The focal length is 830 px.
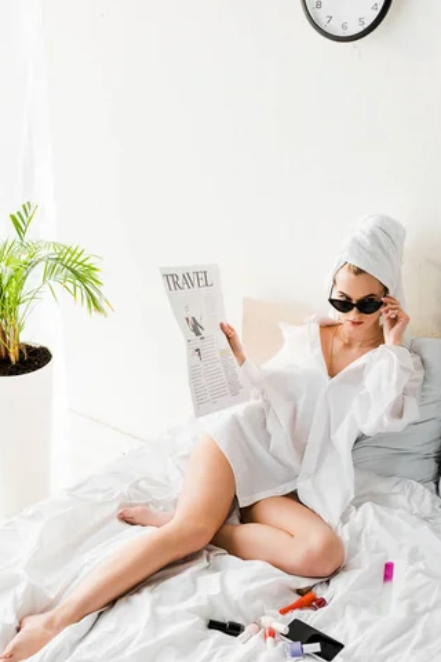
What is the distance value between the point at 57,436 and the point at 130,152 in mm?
1096

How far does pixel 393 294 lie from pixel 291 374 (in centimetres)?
34

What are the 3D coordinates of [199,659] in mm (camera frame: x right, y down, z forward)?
(-39, 599, 1524)

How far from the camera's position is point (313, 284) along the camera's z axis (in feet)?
7.79

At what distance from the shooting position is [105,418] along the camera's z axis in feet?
10.4

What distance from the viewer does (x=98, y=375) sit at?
3122 mm

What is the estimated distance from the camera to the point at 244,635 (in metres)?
1.61

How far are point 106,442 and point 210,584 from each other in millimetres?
1384

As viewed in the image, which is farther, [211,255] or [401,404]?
[211,255]

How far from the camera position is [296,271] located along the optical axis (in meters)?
2.40

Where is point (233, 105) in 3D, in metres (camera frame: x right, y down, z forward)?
(0.04, -0.65, 2.40)

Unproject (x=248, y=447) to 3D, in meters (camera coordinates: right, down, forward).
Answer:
(0.07, 0.29, 2.09)

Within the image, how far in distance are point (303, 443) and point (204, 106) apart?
1045 millimetres

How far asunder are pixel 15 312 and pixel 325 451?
3.44 ft

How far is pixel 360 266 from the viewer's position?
199 centimetres

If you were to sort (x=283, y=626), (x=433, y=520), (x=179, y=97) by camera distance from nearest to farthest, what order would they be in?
(x=283, y=626) → (x=433, y=520) → (x=179, y=97)

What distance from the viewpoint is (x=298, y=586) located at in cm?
178

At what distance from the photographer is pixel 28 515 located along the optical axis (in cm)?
199

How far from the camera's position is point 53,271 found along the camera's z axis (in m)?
2.49

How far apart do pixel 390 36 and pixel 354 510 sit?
1.15 metres

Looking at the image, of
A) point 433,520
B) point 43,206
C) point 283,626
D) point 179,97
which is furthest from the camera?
point 43,206

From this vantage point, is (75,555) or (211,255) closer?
(75,555)

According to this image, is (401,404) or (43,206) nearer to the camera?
(401,404)
